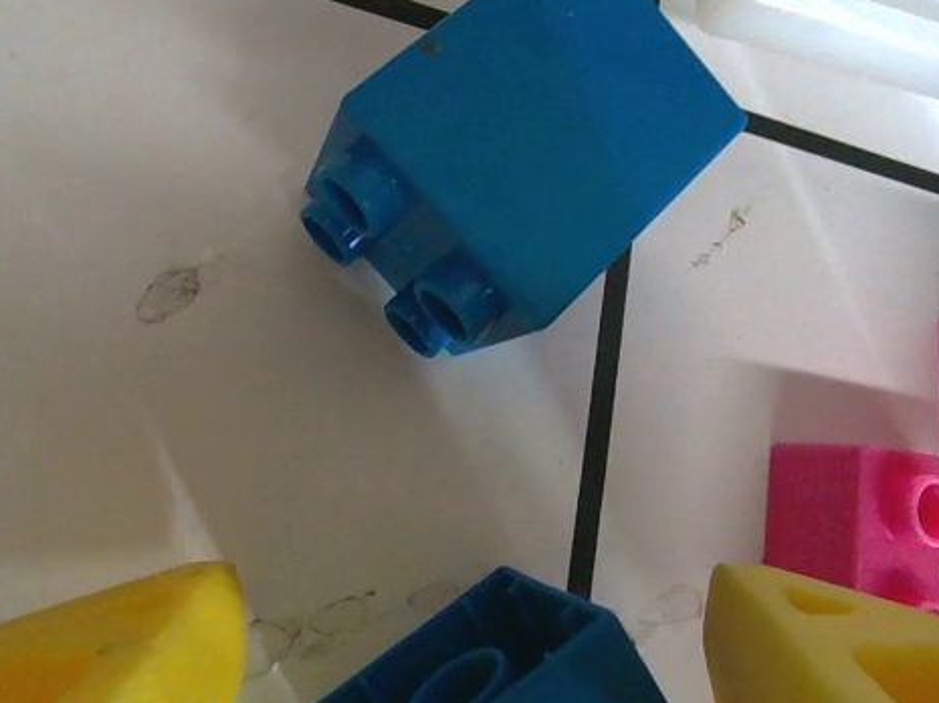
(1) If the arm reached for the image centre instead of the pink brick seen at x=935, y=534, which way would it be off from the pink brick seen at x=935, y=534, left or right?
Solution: Left.
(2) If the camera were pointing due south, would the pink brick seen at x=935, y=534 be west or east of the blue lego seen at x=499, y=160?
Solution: West.
